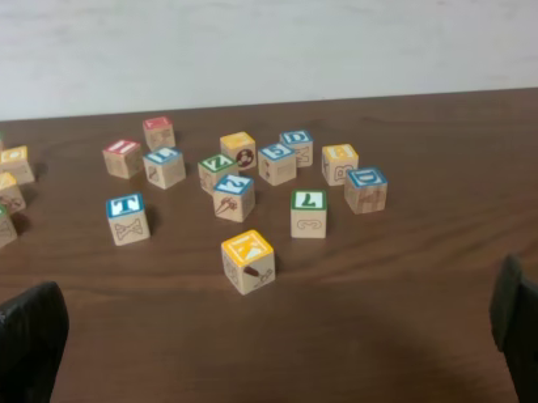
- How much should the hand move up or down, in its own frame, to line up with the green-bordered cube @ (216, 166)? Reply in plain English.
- The TCP, moving up or down in the tool frame to center on the green-bordered cube @ (216, 166), needs to go 10 cm down.
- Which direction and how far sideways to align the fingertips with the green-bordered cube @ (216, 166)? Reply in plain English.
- 6 cm to the left to line up with the green-bordered cube @ (216, 166).
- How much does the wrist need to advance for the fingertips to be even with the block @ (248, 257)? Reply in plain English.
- The block @ (248, 257): 18 cm.
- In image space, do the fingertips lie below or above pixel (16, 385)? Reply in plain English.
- In the image, the fingertips are above pixel (16, 385).
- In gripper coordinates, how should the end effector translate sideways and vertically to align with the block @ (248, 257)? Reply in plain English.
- To center the block @ (248, 257) on the tool axis, the gripper moves 2 cm to the left and 11 cm down.
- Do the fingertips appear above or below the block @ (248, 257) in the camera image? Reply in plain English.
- The fingertips appear below the block @ (248, 257) in the camera image.
